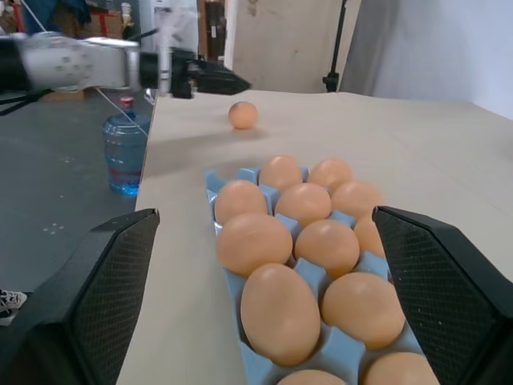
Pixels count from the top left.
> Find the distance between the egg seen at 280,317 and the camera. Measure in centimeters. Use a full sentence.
The depth of the egg seen at 280,317 is 15.4 cm.
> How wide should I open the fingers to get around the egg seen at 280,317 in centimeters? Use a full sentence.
The real width of the egg seen at 280,317 is roughly 4.0 cm.
